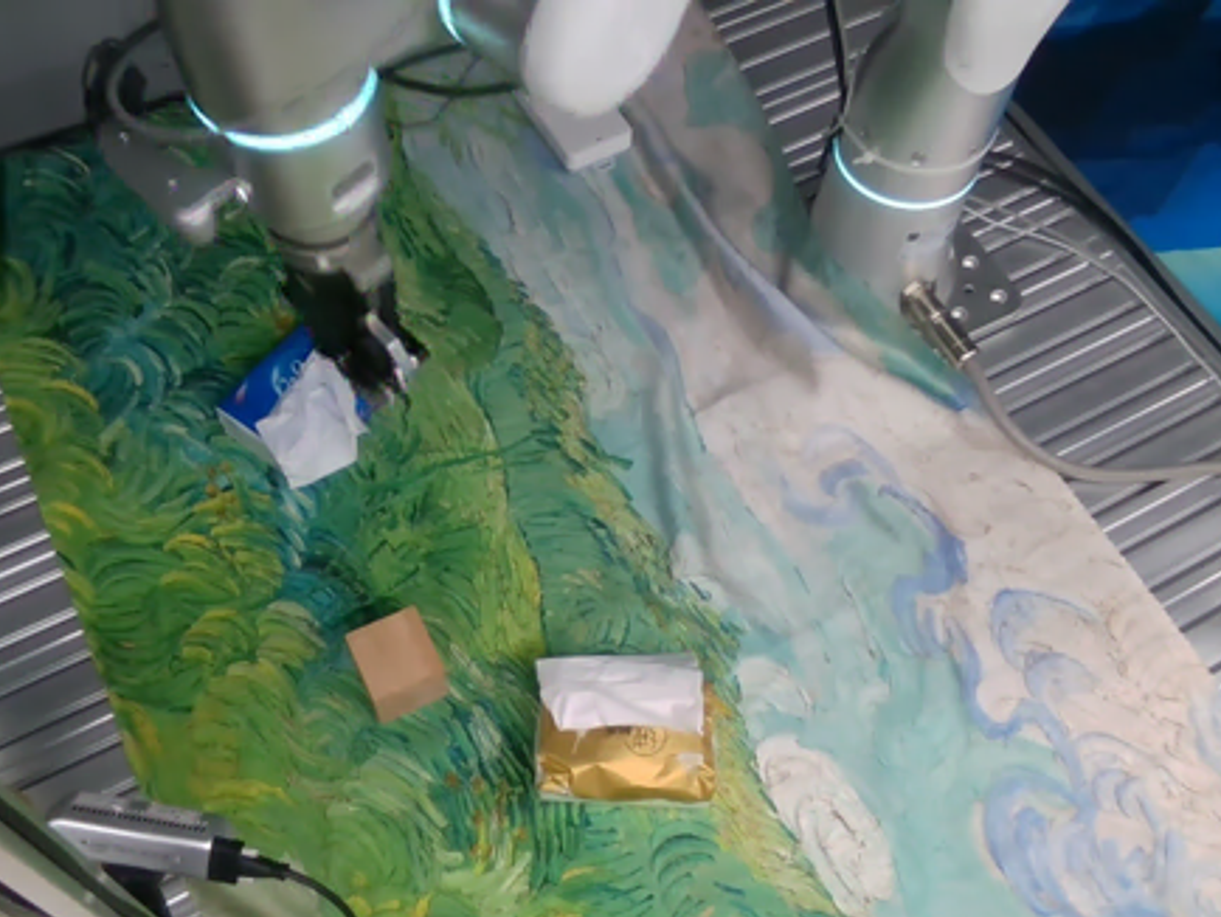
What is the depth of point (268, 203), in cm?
71.5
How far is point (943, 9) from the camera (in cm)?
90.1
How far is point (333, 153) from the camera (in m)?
0.692
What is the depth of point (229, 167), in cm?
70.2
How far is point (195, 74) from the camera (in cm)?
63.9
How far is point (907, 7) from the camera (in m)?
0.940
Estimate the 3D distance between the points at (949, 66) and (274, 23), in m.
0.545
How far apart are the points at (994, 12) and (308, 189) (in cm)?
49.6
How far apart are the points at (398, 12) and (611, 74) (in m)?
0.110
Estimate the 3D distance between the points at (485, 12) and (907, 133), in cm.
49.8
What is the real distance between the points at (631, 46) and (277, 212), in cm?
22.3
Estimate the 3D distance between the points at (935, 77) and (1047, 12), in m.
0.086
